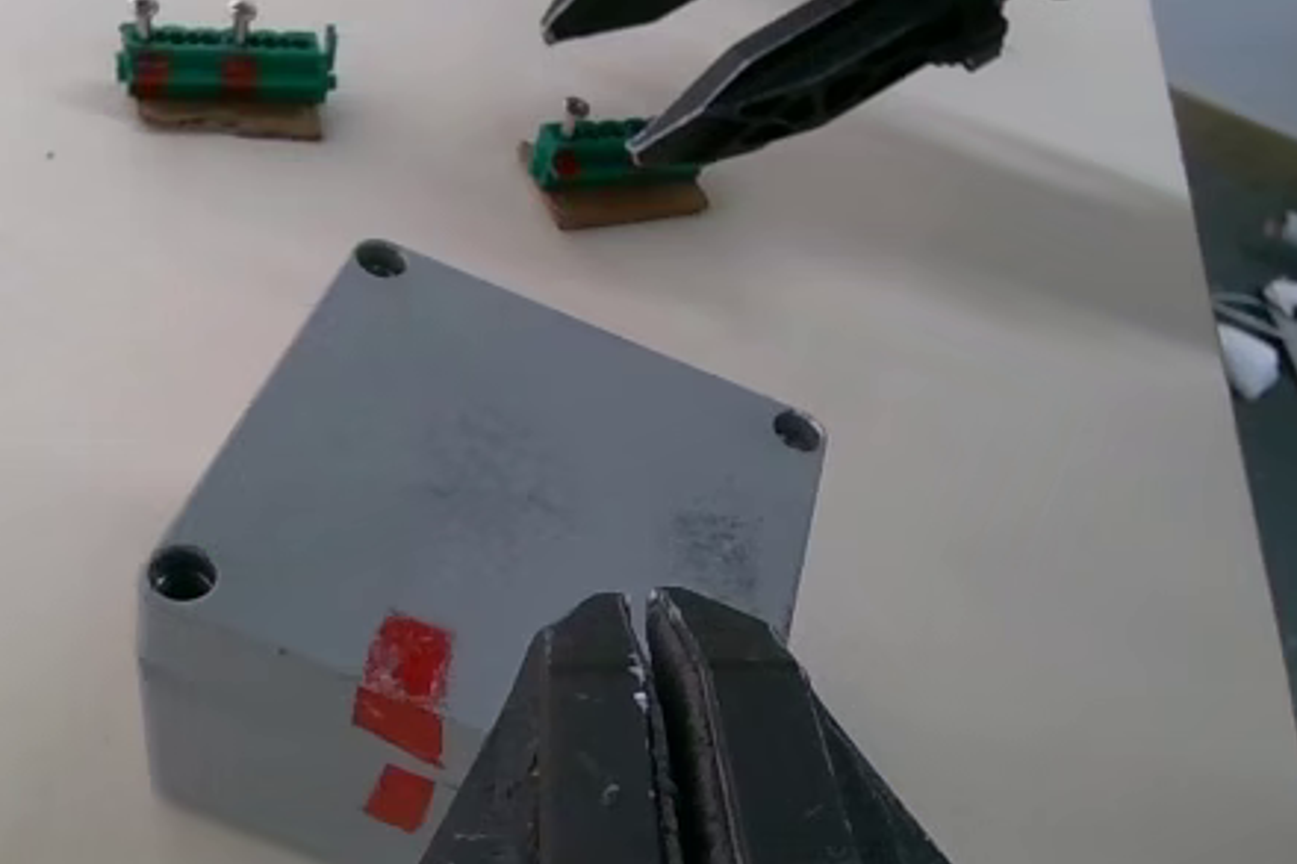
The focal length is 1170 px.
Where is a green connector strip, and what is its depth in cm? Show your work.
Pixel: (178, 66)
Endpoints: (116, 63), (334, 66)
Size in pixels = √((334 − 116)² + (66 − 63)²) = 218 px
Physical size ≈ 4.9 cm
Depth = focal length × physical size ÷ size in pixels = 1170 × 4.9 ÷ 218 = 26.3 cm
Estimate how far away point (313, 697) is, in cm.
14.5
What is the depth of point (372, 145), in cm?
27.9
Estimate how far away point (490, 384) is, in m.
0.17
